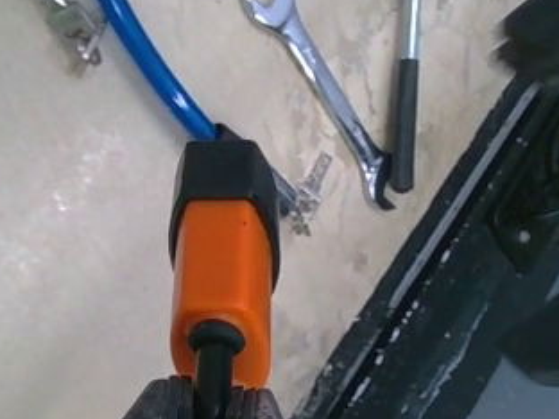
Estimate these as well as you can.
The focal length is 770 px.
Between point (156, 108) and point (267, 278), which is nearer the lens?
Point (267, 278)
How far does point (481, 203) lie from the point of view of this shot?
561 millimetres
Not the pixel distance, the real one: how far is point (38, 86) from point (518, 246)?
387 millimetres
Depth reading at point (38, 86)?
340 millimetres
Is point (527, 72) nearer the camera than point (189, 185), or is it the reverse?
Point (527, 72)
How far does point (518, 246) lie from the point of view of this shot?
587 millimetres
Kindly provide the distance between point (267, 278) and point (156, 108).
245 millimetres
